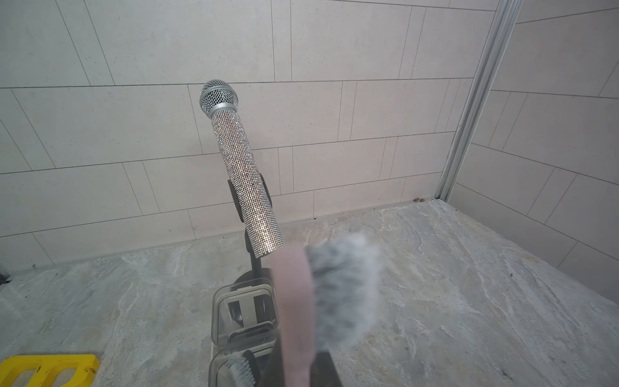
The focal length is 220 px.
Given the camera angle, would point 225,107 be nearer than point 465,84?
Yes

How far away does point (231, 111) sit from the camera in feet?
0.91

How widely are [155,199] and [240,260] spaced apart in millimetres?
230

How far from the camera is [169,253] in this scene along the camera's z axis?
491mm

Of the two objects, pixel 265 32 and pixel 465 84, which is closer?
pixel 265 32

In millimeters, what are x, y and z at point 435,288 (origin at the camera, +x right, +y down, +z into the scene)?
(254, 151, 409)

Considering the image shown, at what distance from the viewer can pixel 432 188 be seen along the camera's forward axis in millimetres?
710

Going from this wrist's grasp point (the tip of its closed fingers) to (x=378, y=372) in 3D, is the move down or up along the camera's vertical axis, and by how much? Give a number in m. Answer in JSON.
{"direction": "down", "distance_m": 0.166}

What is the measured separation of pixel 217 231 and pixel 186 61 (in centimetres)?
35.2

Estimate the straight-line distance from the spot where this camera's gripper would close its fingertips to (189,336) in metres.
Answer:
0.33

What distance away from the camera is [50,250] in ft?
1.53

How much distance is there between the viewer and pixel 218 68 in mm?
411

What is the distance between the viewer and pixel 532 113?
0.49 meters

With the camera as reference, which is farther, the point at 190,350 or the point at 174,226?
the point at 174,226

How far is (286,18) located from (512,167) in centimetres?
62.0

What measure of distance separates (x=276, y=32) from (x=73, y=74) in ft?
1.15

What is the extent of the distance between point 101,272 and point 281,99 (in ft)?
1.66

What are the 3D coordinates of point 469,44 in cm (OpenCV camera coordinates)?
(41.2, -36.1, 52.7)

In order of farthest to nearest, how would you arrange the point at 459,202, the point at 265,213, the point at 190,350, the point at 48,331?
the point at 459,202, the point at 48,331, the point at 190,350, the point at 265,213

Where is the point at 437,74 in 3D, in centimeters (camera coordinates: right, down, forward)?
(34.1, -29.9, 54.0)

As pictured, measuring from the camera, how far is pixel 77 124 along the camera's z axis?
0.39 meters

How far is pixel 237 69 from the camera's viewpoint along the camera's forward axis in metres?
0.42

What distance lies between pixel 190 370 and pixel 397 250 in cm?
43.5

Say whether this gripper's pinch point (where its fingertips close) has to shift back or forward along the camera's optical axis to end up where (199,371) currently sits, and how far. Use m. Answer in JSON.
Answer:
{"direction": "forward", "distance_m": 0.203}

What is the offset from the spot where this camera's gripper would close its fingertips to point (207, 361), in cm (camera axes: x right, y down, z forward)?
(-13.3, 16.0, 21.3)

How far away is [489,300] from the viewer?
0.39 metres

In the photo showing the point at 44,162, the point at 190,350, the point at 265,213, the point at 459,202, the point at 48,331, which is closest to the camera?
the point at 265,213
